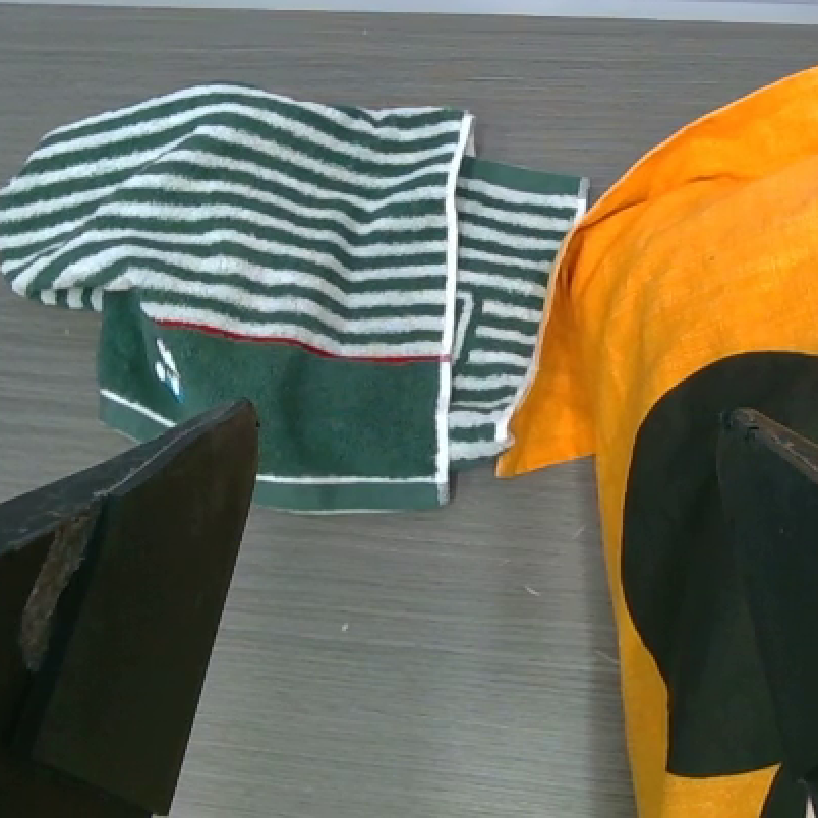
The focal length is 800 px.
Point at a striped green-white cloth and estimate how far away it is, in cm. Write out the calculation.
Position in the image: (312, 259)
Opposite edges: (1, 192), (533, 360)
Apparent span = sqrt((533 - 1)^2 + (360 - 192)^2) = 558 px
Physical span ≈ 33.4 cm
Depth = focal length * physical span / apparent span = 800 * 33.4 / 558 = 47.9 cm
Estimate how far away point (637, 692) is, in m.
0.328
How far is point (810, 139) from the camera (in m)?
0.372
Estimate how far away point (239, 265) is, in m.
0.422
